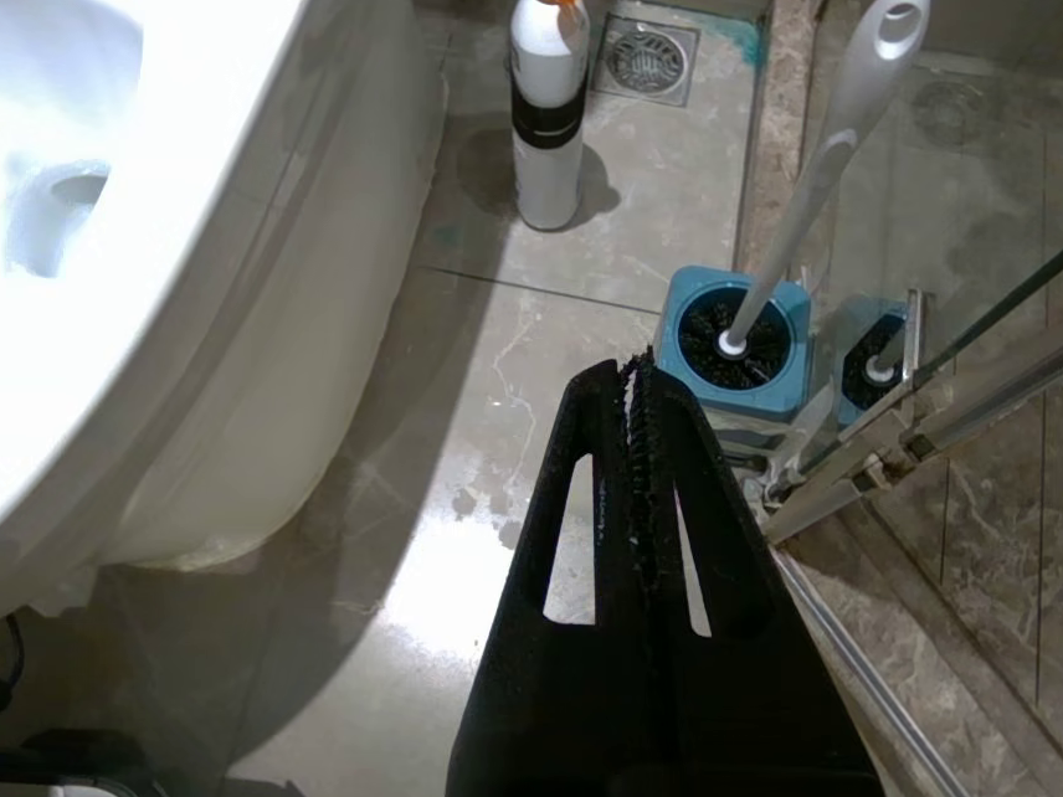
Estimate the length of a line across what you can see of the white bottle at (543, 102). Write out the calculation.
Real span ≈ 5.8 cm
Edge pixels: (512, 100), (584, 106)
Apparent span = √((584 − 512)² + (106 − 100)²) = 72 px
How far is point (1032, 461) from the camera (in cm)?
70.3
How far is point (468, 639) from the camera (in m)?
0.68
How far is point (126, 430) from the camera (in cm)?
31.5
